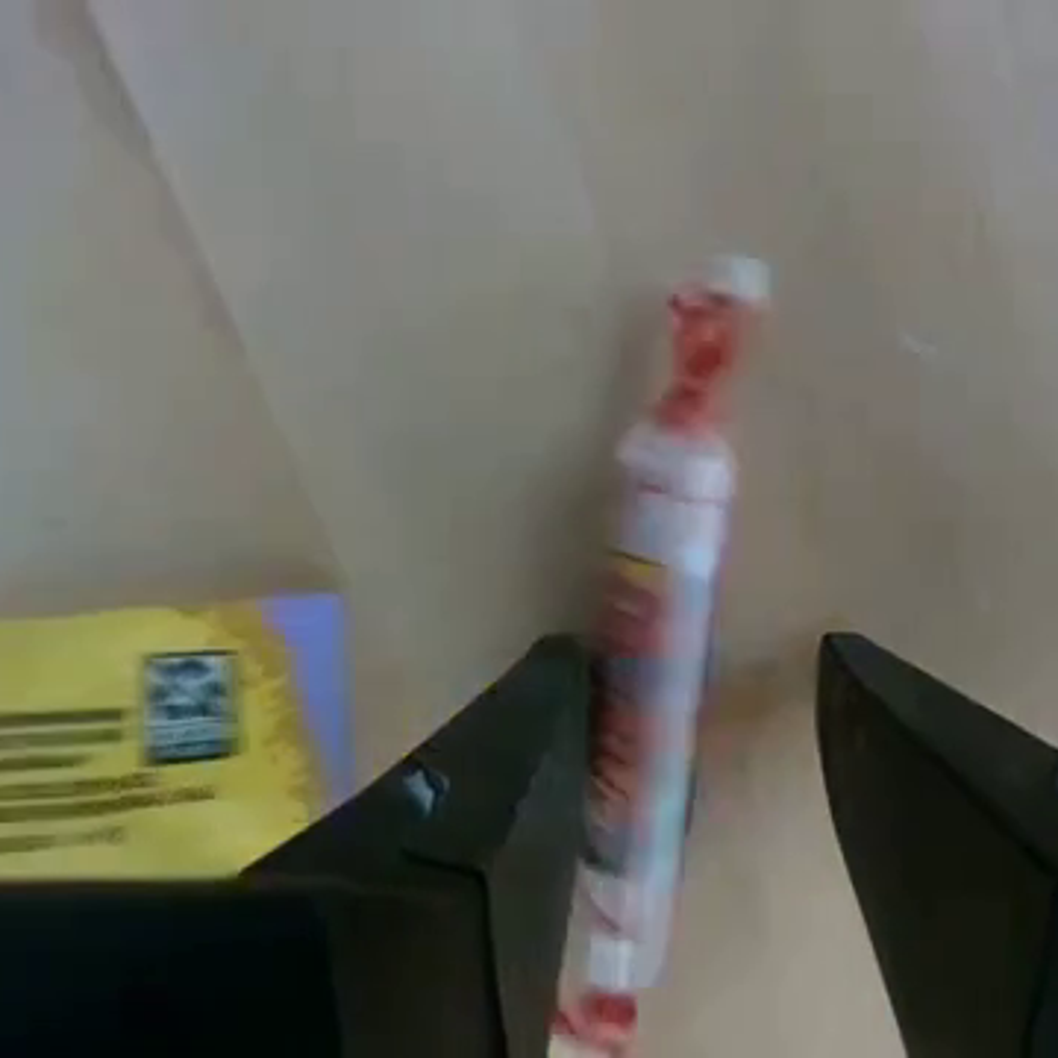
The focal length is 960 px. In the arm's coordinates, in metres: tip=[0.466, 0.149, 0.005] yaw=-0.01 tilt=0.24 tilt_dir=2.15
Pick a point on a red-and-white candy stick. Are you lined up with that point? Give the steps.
Red-and-white candy stick: at (653, 589)
Going straight down, the gripper lands at: (727, 677)
Error right in the image ≈ -0.007 m
Error up in the image ≈ 0.012 m
Image right, in the arm's axes = (cos(yaw), sin(yaw)) = (cos(-0.01), sin(-0.01)) = (1.000, -0.010)
Image up, in the arm's axes = (-sin(yaw), cos(yaw)) = (0.010, 1.000)
Move = error right × image right + error up × image up = -0.007 × (1.000, -0.010) + 0.012 × (0.010, 1.000) = (-0.007, 0.012) m
Goal = tip + move = (0.466, 0.149) + (-0.007, 0.012) = (0.459, 0.161) m
Distance to move = √((-0.007)² + 0.012²) = 0.014 m
Lined up (within 0.02 m)? 0.014 < 0.02, so yes
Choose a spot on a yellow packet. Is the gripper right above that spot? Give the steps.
Yellow packet: at (33, 771)
Going straight down, the gripper lands at: (727, 677)
Error right in the image ≈ -0.071 m
Error up in the image ≈ -0.007 m
Image right, in the arm's axes = (cos(yaw), sin(yaw)) = (cos(-0.01), sin(-0.01)) = (1.000, -0.010)
Image up, in the arm's axes = (-sin(yaw), cos(yaw)) = (0.010, 1.000)
Move = error right × image right + error up × image up = -0.071 × (1.000, -0.010) + (-0.007) × (0.010, 1.000) = (-0.071, -0.006) m
Goal = tip + move = (0.466, 0.149) + (-0.071, -0.006) = (0.395, 0.143) m
Distance to move = √((-0.071)² + (-0.006)²) = 0.071 m
Lined up (within 0.02 m)? 0.071 ≥ 0.02, so no
